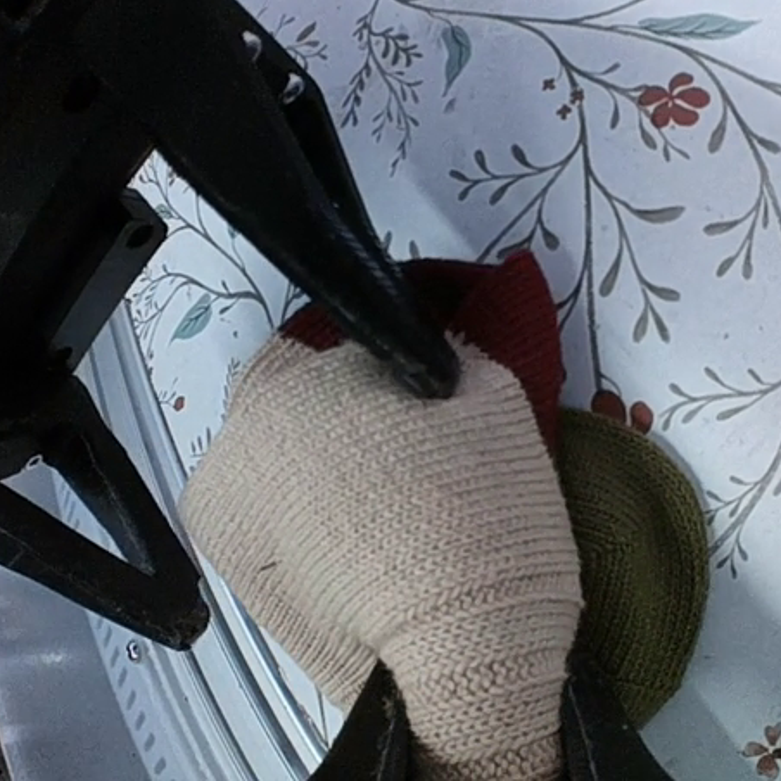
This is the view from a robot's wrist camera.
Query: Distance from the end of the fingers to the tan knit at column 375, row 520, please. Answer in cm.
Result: The tan knit at column 375, row 520 is 3.7 centimeters away.
